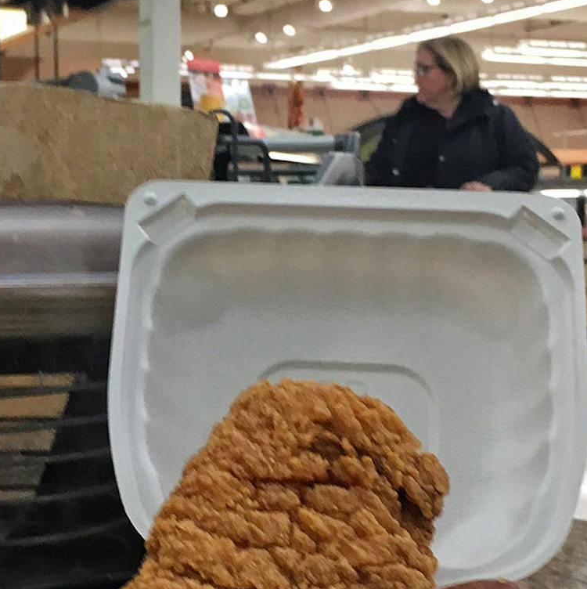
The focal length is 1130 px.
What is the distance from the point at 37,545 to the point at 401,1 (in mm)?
13702

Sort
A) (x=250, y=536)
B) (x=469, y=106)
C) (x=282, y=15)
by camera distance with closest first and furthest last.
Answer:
(x=250, y=536), (x=469, y=106), (x=282, y=15)

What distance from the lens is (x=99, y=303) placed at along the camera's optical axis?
2.62ft

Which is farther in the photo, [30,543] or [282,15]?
[282,15]

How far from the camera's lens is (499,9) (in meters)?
12.8

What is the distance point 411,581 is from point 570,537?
2.13 ft

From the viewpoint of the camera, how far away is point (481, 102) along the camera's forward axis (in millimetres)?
3582

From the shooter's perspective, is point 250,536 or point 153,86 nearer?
point 250,536

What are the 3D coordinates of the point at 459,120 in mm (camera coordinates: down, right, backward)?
(-535, 510, -3564)

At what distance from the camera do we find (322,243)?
0.83m

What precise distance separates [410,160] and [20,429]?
2.92 m

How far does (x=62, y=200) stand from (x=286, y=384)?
0.87 feet

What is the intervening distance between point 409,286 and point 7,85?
0.33 meters

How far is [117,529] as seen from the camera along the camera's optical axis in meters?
0.81

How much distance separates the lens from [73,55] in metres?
15.5

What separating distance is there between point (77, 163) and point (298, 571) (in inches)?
15.7

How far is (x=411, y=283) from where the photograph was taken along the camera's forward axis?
85cm

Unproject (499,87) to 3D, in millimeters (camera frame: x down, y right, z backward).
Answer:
(-3571, 3558, -20106)

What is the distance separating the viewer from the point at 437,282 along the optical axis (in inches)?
33.2

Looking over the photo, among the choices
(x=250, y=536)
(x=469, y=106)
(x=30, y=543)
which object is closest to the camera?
(x=250, y=536)

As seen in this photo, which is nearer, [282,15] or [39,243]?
[39,243]

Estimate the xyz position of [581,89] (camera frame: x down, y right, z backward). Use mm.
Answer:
(-3659, 5169, -20957)

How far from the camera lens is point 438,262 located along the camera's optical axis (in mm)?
839
